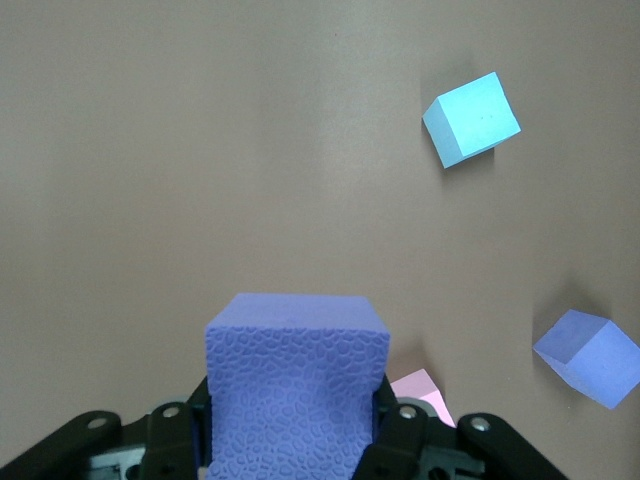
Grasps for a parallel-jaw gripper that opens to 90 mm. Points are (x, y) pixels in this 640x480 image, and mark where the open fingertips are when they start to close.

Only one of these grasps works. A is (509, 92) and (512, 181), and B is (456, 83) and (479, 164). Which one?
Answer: B

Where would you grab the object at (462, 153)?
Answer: [[442, 91], [491, 156]]

